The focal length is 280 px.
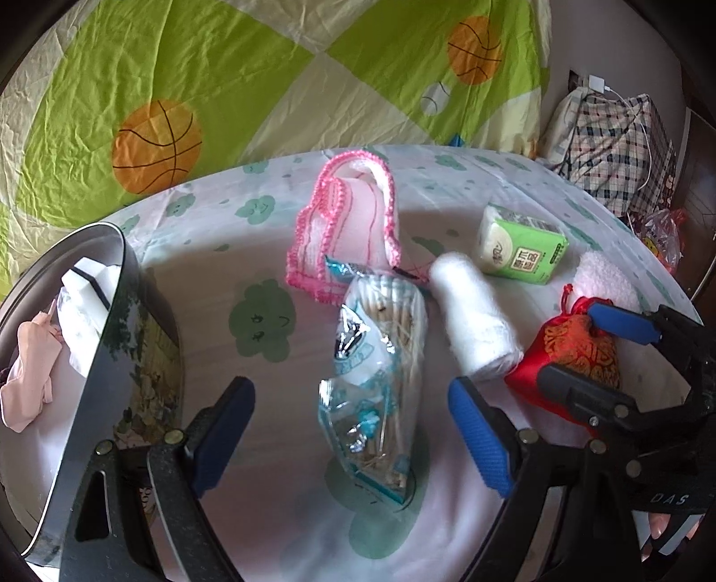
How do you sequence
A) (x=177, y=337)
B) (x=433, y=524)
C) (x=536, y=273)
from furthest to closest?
(x=536, y=273), (x=177, y=337), (x=433, y=524)

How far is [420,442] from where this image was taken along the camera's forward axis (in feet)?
0.377

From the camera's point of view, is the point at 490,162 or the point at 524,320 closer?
the point at 524,320

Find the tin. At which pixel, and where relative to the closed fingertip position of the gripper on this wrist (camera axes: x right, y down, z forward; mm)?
(130, 340), offset (-96, -20, -39)

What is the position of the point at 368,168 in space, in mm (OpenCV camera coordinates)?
(10, -77, 138)

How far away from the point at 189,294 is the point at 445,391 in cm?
18.9

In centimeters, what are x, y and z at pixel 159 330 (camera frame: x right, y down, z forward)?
(-10.5, 1.3, 12.5)

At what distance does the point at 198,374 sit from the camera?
140 millimetres

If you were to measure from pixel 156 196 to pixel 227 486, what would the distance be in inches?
16.09

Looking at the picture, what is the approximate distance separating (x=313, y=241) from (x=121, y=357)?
12.0 cm

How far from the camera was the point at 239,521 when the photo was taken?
0.088 m

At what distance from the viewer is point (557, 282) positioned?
18.7 cm

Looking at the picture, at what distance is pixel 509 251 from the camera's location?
6.59 inches

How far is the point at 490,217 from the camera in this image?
16.1 centimetres

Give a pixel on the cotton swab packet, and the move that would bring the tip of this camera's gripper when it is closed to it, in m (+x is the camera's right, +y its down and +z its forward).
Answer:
(381, 381), offset (0.012, -0.006, -0.029)

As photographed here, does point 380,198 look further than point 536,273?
No

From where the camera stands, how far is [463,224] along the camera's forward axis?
24.0 centimetres

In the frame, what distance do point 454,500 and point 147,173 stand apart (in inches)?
19.11

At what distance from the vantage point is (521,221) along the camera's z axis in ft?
0.517
